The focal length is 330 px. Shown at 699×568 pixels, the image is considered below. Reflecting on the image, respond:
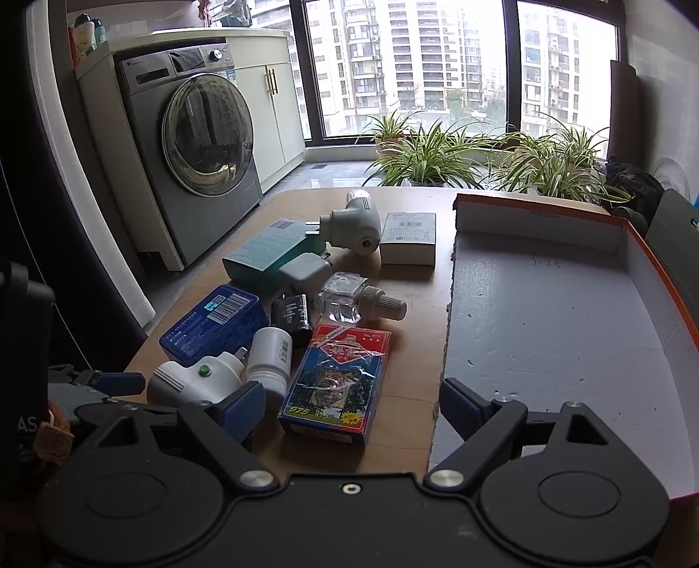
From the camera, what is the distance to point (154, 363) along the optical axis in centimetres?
27.1

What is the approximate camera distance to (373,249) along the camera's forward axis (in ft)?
1.116

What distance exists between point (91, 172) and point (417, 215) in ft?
3.722

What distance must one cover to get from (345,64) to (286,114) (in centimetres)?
49.2

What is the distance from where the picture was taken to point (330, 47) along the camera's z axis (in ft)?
4.913

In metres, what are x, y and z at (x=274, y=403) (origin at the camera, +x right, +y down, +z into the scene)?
(-0.052, 0.066, 0.211)

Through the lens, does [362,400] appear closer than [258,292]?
Yes

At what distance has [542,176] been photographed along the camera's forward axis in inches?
37.17

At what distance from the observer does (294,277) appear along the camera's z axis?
297 millimetres

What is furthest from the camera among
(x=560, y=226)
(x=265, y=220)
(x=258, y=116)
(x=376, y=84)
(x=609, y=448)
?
(x=376, y=84)

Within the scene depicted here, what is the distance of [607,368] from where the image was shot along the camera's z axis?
7.79 inches

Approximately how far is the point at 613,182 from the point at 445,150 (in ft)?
2.446

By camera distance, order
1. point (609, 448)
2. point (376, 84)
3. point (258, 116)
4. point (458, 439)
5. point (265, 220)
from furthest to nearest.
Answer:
point (376, 84) → point (258, 116) → point (265, 220) → point (458, 439) → point (609, 448)

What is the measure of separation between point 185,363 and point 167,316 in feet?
0.421

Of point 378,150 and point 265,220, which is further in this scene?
point 378,150

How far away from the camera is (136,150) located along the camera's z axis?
30.83 inches

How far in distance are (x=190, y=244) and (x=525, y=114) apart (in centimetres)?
183.7

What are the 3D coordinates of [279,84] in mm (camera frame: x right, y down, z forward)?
(-396, -1232, 1466)

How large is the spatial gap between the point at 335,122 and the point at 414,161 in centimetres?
95.1

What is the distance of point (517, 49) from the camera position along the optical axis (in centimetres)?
117.2

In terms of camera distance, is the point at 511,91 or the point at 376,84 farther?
the point at 376,84

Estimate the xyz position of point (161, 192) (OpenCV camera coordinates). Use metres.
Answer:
(-0.628, -0.380, 0.905)

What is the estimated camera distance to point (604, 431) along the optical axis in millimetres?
63
